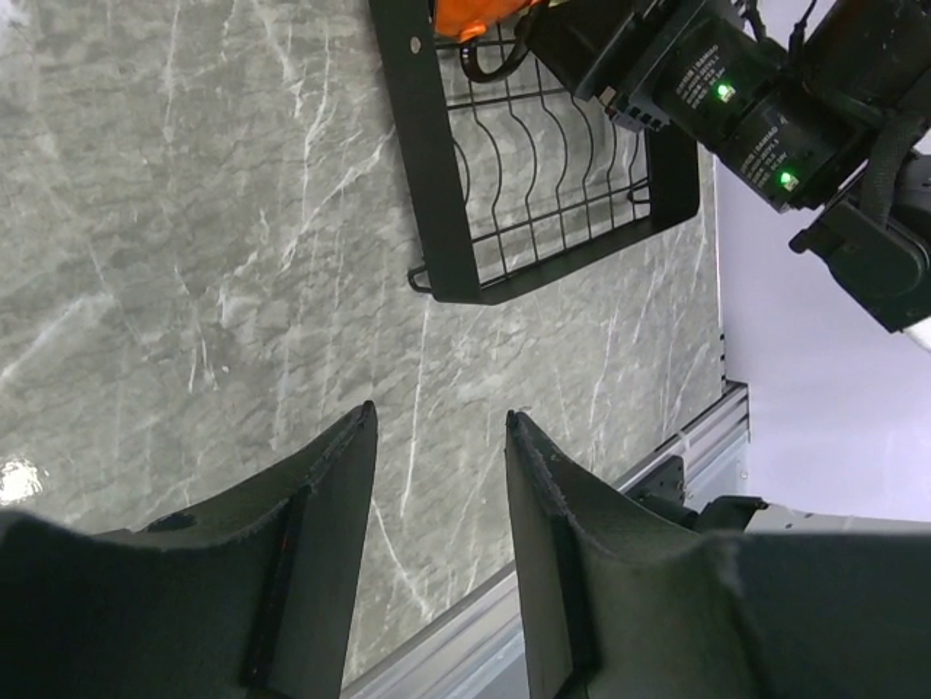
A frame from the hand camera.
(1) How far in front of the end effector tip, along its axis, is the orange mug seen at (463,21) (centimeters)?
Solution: 28.7
